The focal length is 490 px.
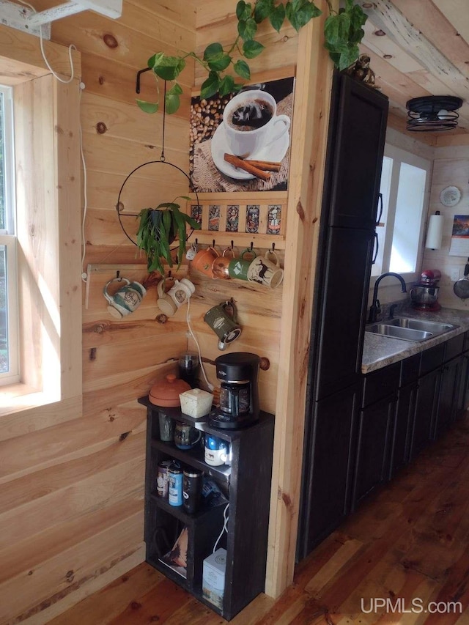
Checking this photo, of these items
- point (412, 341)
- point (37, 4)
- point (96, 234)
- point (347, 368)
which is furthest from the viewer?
point (412, 341)

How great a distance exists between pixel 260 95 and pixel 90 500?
5.69 ft

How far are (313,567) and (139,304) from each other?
1.45 meters

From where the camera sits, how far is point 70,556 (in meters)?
1.93

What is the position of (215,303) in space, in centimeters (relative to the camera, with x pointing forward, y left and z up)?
(215, 9, 4)

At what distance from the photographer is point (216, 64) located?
1850mm

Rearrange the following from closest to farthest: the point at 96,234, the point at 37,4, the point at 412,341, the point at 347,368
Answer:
the point at 37,4, the point at 96,234, the point at 347,368, the point at 412,341

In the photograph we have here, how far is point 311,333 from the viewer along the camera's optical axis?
202 centimetres

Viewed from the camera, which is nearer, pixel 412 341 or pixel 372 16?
pixel 372 16

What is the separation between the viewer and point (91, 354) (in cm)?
189

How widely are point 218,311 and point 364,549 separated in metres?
1.41

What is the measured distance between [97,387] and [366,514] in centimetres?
169

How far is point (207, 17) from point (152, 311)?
4.05 ft

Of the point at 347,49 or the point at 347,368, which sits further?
the point at 347,368

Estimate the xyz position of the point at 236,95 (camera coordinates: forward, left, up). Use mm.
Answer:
(1938, -7, 862)

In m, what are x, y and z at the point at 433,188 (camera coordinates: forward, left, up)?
(4.29, -1.75, 1.09)

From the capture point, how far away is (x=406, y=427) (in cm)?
297

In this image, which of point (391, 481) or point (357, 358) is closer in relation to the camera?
point (357, 358)

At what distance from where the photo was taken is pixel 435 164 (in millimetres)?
4250

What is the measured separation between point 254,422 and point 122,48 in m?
1.51

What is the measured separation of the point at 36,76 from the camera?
5.36ft

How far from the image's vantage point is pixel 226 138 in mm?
1979

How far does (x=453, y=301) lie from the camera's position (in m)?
4.33
